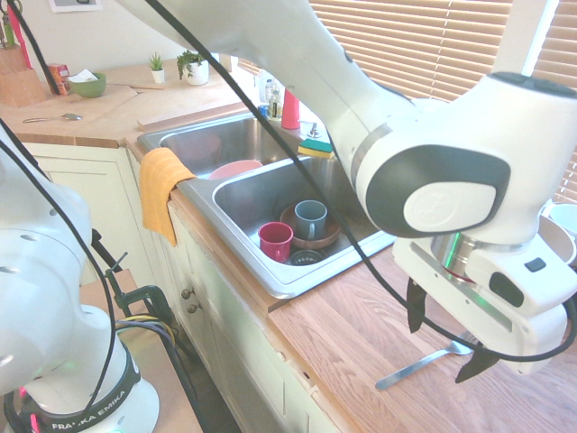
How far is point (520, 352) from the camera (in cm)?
32.5
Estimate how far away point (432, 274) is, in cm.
40.9
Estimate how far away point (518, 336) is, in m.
0.32
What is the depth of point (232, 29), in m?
0.21
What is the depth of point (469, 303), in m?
0.37
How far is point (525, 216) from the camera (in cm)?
29.5
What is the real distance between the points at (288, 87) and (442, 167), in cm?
16.0
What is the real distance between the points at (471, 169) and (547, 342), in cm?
18.0
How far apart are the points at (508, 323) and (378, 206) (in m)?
0.19
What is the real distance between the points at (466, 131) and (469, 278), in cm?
16.3
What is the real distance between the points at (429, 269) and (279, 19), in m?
0.31
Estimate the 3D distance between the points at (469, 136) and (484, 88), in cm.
4.2
